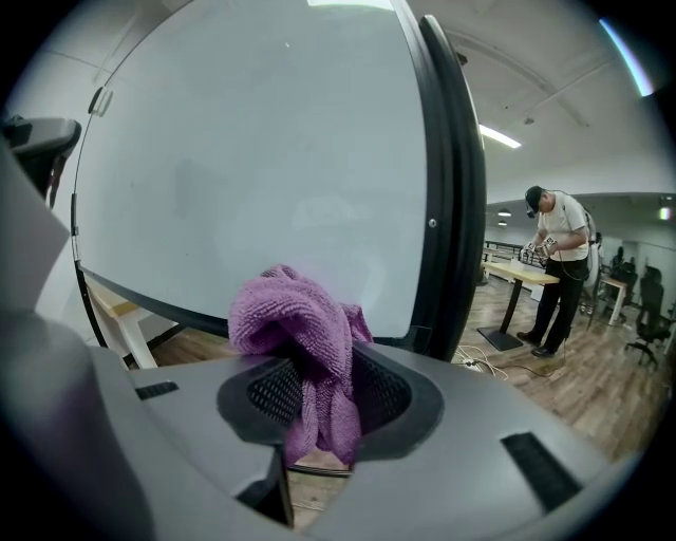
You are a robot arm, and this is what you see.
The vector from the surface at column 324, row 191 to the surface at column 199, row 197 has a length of 0.112 m.
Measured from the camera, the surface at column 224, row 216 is 0.101 m away.
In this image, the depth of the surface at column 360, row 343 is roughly 0.091 m.
